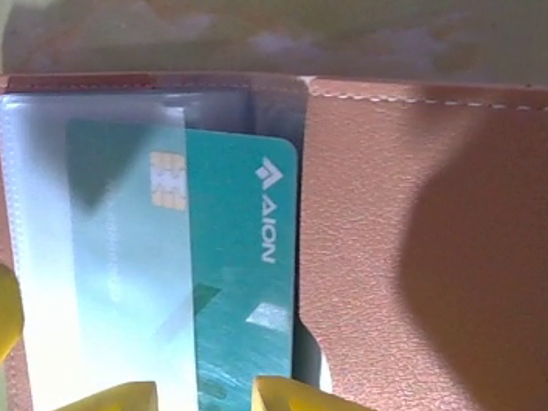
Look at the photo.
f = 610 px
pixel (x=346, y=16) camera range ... 106 mm
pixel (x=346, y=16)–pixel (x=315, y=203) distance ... 33 mm
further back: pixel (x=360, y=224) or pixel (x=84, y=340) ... pixel (x=84, y=340)
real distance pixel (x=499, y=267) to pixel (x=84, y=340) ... 95 mm
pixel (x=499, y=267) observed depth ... 96 mm
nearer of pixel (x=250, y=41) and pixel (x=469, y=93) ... pixel (x=469, y=93)
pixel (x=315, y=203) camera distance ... 106 mm
